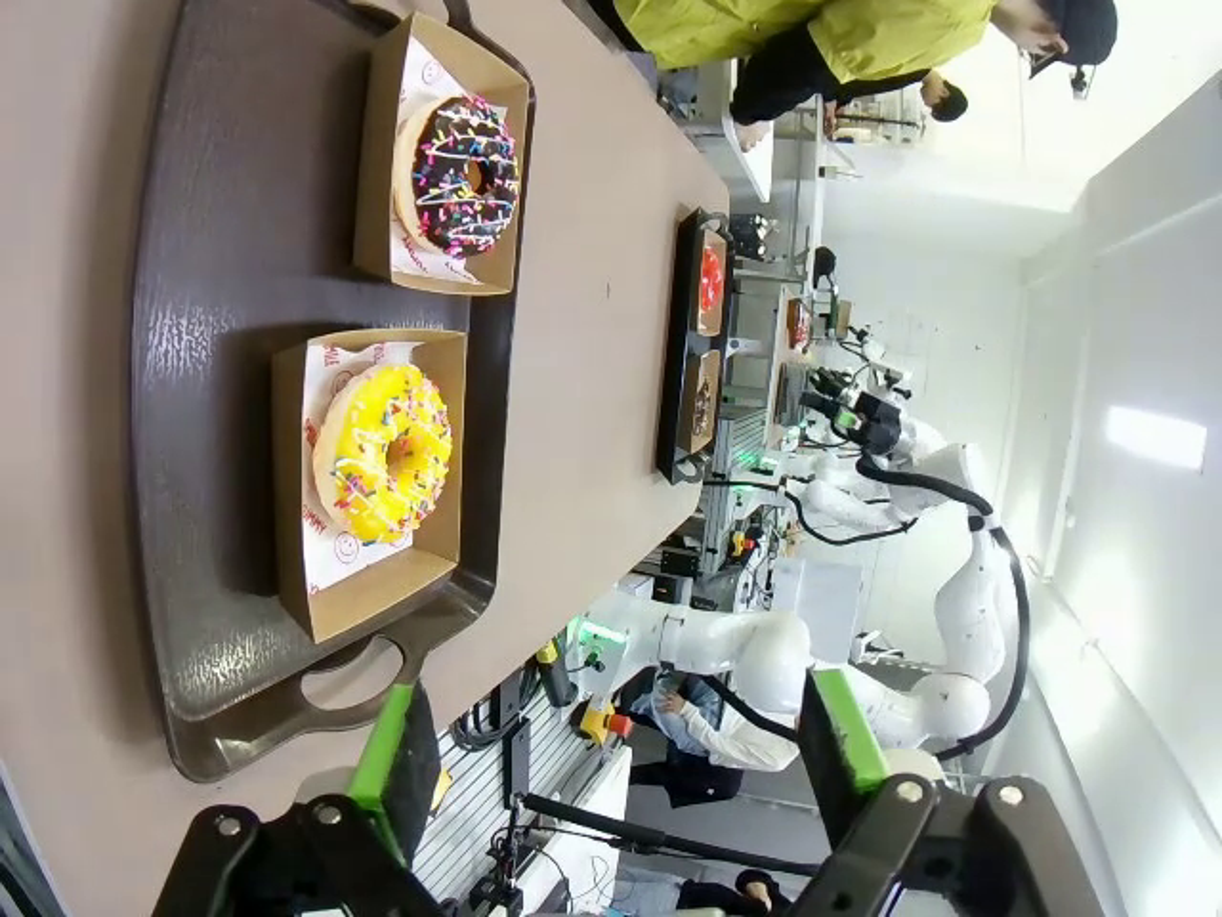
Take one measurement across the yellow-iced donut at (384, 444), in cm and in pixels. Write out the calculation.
True span: about 8.8 cm
Opposite edges: (382, 367), (382, 541)
Span in the image = 541 - 367 = 174 px
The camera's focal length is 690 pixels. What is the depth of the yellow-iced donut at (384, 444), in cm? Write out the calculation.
Depth = focal length * true span / span in the image = 690 * 8.8 / 174 = 34.9 cm
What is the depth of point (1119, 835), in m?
2.179
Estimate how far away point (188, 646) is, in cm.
26.7
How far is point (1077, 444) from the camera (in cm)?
375.7
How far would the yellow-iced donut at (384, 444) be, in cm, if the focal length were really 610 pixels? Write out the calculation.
Depth = focal length * true span / span in the image = 610 * 8.8 / 174 = 30.9 cm
